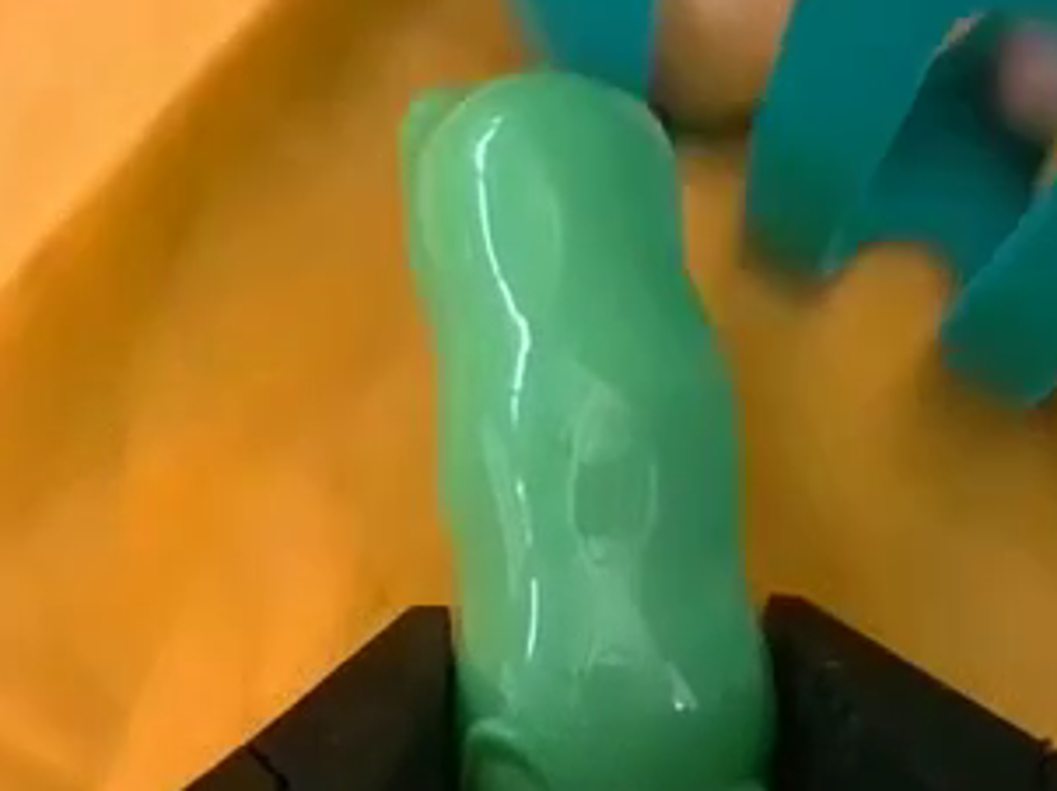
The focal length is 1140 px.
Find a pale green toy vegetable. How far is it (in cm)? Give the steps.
Position in the image: (589, 561)
Endpoints: (454, 566), (736, 538)
Size in pixels = √((736 - 454)² + (566 - 538)²) = 283 px
Actual size ≈ 2.4 cm
Depth = focal length × actual size / size in pixels = 1140 × 2.4 / 283 = 9.7 cm
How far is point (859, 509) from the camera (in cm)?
13.2
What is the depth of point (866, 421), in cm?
13.5
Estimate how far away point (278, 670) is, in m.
0.13
